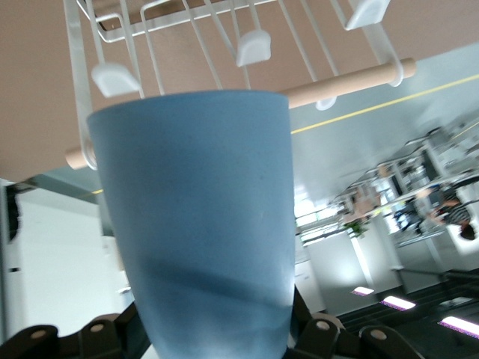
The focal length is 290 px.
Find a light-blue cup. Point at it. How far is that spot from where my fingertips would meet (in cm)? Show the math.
Where the fingertips would meet: pixel (223, 292), depth ≈ 16.4 cm
Light-blue cup: pixel (195, 166), depth ≈ 8.1 cm
Ahead = object depth - fingertip depth = 8.1 - 16.4 = -8.3 cm
Right of the fingertips ≈ -0.3 cm
Down from the fingertips ≈ -6.7 cm
Distance = √(ahead² + right² + down²) = √((-8.3)² + (-0.3)² + (-6.7)²) = 10.7 cm
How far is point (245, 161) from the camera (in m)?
0.085
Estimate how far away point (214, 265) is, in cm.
9.0
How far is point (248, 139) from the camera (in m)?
0.084
